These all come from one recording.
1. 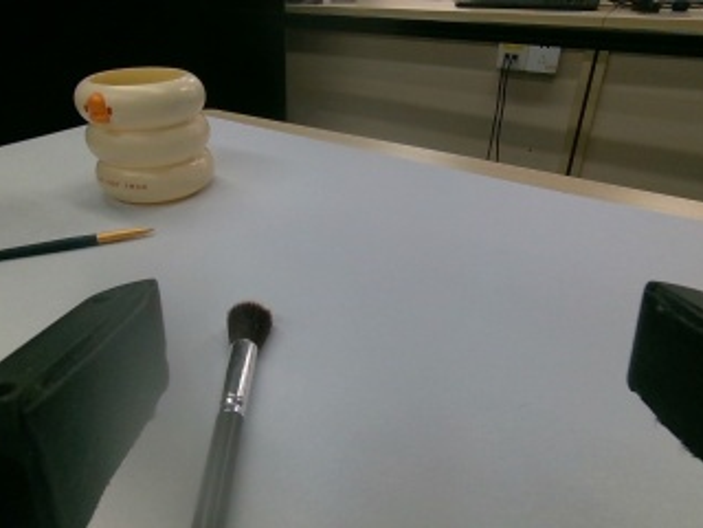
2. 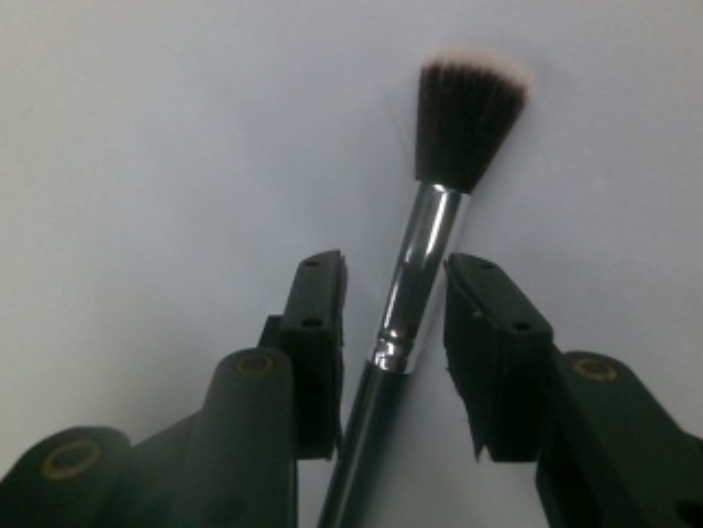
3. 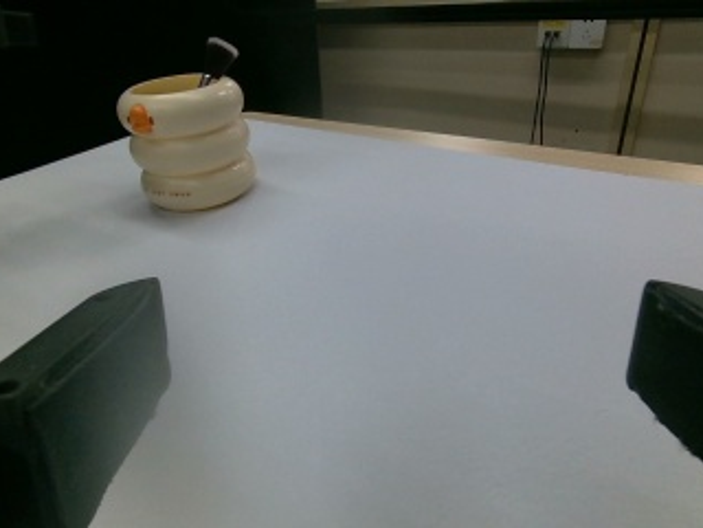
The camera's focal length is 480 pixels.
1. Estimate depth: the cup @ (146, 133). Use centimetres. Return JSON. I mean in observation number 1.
{"result_cm": 37.9}
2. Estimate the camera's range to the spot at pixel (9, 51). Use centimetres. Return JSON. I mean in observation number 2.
{"result_cm": 15.4}
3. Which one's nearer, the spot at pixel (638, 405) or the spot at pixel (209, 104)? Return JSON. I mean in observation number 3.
{"result": "spot at pixel (638, 405)"}
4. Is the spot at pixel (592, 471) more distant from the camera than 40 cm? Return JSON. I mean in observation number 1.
{"result": false}
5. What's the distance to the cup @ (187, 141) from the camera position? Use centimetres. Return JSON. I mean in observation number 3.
{"result_cm": 37.9}
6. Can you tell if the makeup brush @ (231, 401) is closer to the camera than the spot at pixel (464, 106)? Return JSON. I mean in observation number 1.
{"result": true}
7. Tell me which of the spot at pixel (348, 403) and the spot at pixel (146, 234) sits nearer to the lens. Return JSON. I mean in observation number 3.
{"result": "spot at pixel (348, 403)"}
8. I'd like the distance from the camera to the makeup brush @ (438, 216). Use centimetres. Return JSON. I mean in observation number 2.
{"result_cm": 10.3}
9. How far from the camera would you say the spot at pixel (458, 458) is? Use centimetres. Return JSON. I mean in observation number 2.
{"result_cm": 12.5}
